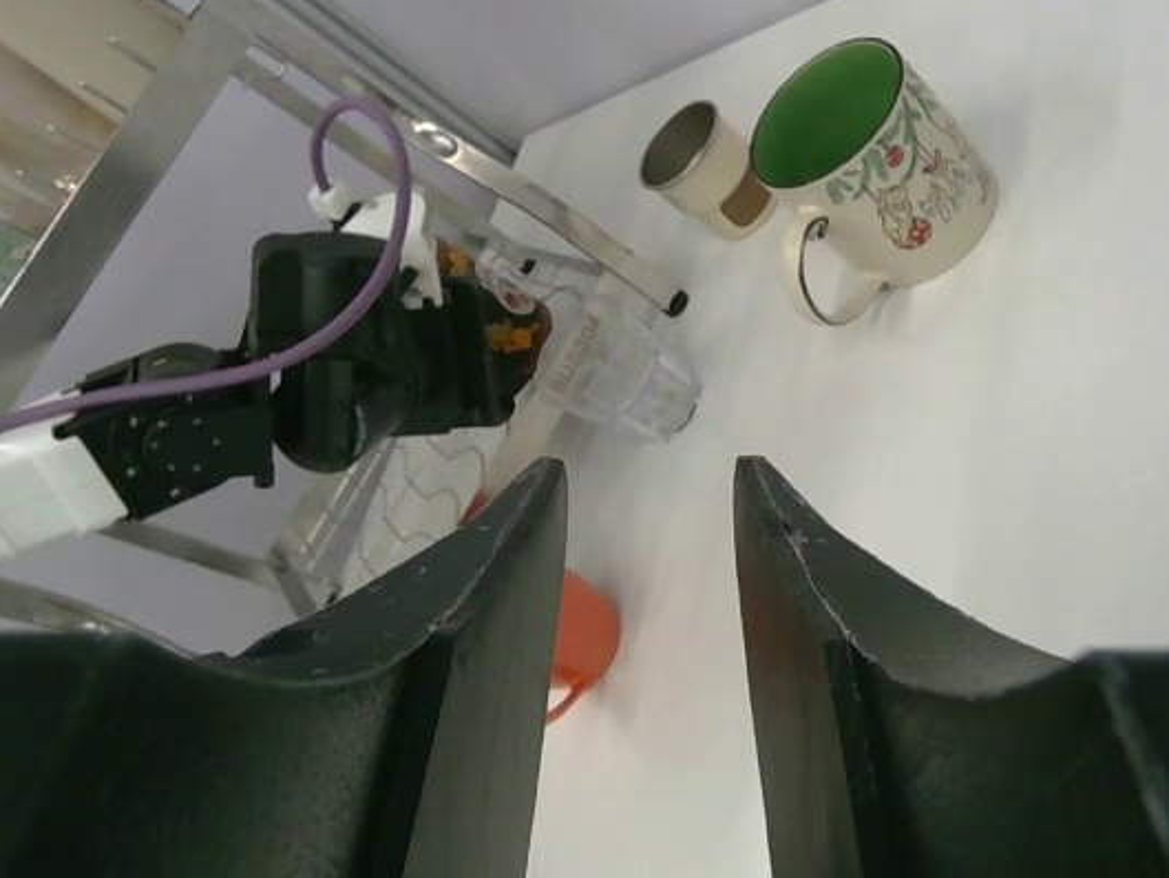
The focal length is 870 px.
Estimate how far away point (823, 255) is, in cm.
58.6
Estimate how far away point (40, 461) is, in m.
0.384
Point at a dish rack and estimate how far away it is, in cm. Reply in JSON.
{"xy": [356, 523], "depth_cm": 83.0}
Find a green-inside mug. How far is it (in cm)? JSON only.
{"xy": [882, 180], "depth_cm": 45.2}
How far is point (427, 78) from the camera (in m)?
1.005
